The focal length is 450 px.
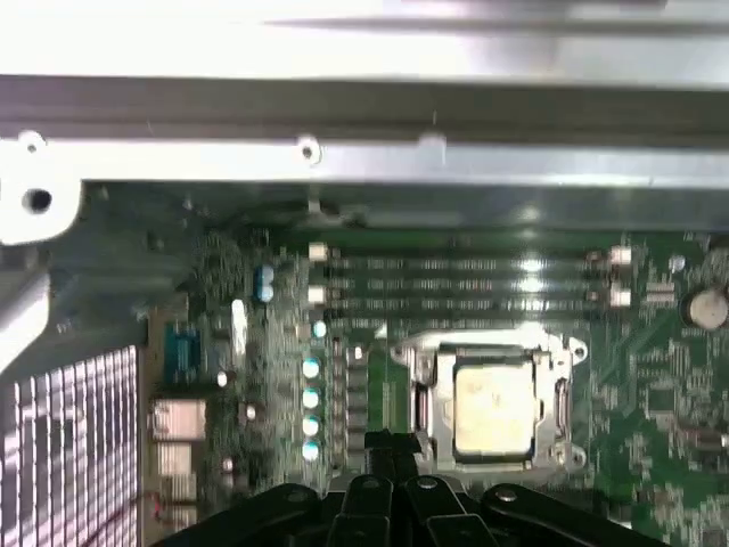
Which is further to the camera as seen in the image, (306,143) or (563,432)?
(563,432)

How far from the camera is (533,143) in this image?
84 millimetres

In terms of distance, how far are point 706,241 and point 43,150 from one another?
0.290 m

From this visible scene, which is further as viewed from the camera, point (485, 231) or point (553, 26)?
point (553, 26)

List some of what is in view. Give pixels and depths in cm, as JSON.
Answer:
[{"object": "cpu", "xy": [492, 403], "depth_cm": 22.9}]

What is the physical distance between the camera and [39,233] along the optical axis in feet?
0.277

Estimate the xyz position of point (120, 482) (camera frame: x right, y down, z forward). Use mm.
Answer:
(-100, 83, 182)

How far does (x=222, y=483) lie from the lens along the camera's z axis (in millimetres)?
231

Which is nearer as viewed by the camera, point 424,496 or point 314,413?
point 424,496

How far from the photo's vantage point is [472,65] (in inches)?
10.29

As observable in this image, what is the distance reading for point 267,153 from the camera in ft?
0.274

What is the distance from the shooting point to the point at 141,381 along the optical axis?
198 mm

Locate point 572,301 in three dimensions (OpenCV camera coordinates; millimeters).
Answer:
(110, 12, 236)

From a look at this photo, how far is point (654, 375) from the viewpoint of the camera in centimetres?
24.0

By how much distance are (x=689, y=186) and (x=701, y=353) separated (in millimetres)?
203

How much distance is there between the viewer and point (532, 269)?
236 mm

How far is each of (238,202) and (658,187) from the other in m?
0.132

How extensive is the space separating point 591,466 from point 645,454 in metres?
0.030
